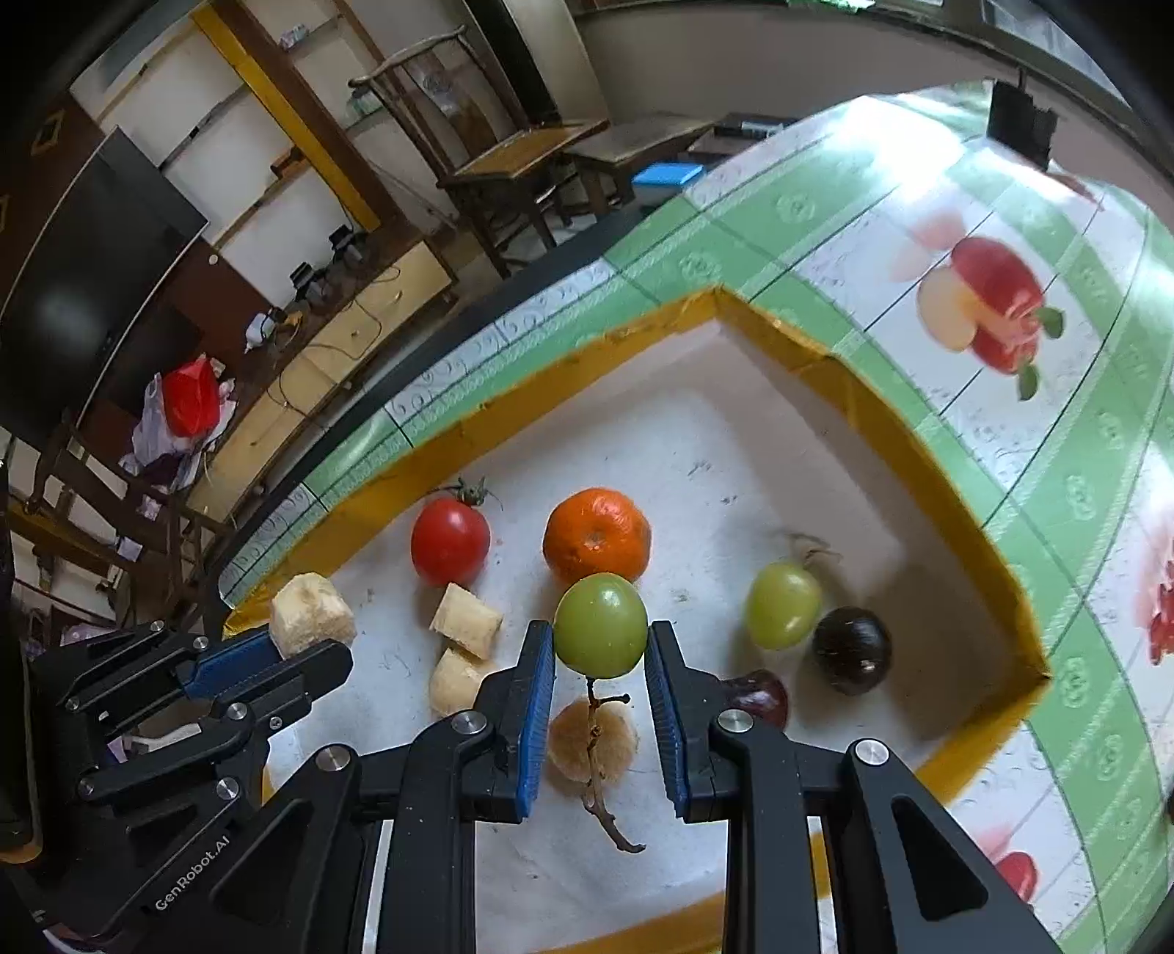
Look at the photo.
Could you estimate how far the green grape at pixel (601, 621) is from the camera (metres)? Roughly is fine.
0.11 meters
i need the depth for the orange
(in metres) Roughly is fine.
0.14 meters
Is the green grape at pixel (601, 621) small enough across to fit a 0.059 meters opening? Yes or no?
yes
